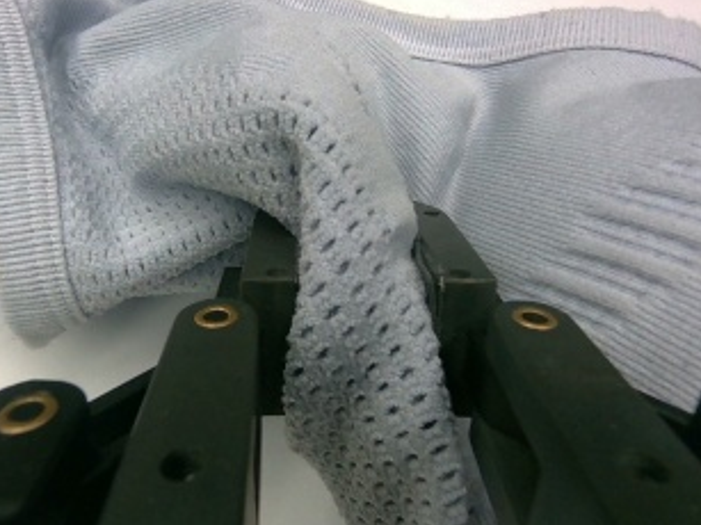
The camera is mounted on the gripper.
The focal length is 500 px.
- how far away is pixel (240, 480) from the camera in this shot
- 4.8 centimetres
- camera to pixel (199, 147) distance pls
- 9.3 centimetres
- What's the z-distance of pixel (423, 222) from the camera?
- 10.2 centimetres
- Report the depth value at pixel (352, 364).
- 8.3 centimetres
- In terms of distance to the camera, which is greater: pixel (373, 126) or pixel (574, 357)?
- pixel (373, 126)
